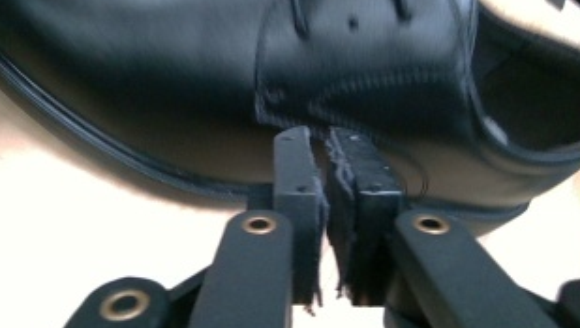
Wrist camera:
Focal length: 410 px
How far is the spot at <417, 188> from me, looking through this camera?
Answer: Roughly 6.9 in
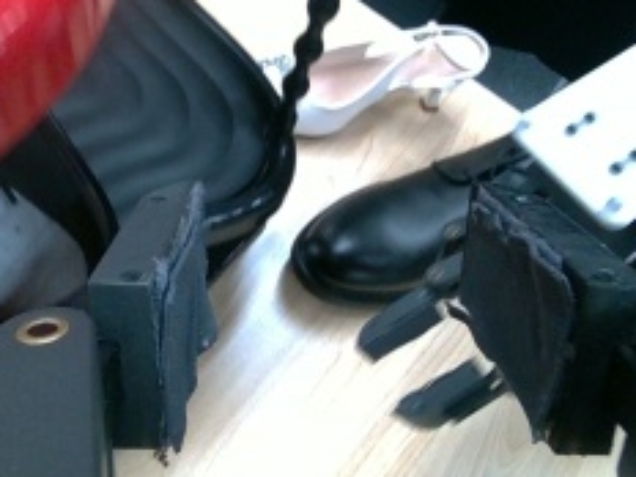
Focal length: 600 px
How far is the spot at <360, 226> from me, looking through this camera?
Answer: Roughly 16.6 in
